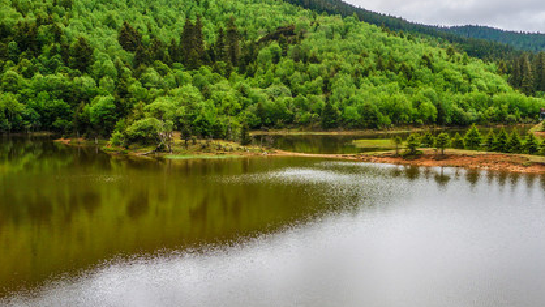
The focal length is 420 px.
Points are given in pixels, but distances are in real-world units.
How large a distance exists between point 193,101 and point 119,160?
68.4 feet

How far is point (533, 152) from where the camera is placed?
58.5 metres

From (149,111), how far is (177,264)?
56.1 meters

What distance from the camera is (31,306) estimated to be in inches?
722

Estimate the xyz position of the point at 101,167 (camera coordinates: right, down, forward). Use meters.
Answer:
(-21.23, 1.89, 55.99)

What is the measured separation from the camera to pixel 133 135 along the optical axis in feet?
242

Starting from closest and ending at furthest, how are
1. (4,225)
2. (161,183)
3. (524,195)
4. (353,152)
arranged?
(4,225), (524,195), (161,183), (353,152)

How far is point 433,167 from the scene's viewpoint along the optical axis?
56.8 meters

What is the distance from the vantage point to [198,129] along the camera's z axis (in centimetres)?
8005

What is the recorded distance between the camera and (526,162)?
176 ft

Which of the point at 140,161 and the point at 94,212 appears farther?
the point at 140,161

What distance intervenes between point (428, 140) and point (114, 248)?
180 feet

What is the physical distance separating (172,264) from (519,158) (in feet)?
169

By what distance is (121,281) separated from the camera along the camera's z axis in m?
20.6

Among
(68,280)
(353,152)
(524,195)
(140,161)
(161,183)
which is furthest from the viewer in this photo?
(353,152)

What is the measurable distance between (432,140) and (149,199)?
46892 millimetres

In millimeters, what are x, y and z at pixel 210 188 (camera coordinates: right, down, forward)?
(-5923, 3484, 42208)

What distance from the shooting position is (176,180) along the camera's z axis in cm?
4680

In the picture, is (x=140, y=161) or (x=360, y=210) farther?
(x=140, y=161)

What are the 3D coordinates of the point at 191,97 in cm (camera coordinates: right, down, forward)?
(-1489, -1033, 8169)

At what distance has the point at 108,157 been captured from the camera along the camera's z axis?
67.4 meters

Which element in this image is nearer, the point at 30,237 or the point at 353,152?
the point at 30,237

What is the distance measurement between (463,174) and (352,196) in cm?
2089
